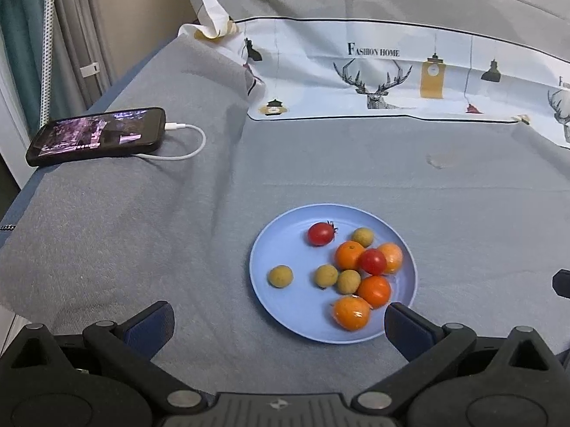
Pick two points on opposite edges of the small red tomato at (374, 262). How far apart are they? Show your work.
Real size ≈ 3.2 cm
Opposite edges: (361, 254), (385, 269)
Size in pixels = √((385 - 361)² + (269 - 254)²) = 28 px
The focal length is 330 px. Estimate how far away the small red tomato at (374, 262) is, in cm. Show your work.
Distance = focal length · real size / size in pixels = 330 · 3.2 / 28 = 37.7 cm
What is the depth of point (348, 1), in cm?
56.9
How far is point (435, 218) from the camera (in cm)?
45.2
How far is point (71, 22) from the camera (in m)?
0.552
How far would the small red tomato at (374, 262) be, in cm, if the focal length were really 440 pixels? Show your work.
Distance = focal length · real size / size in pixels = 440 · 3.2 / 28 = 50.3 cm
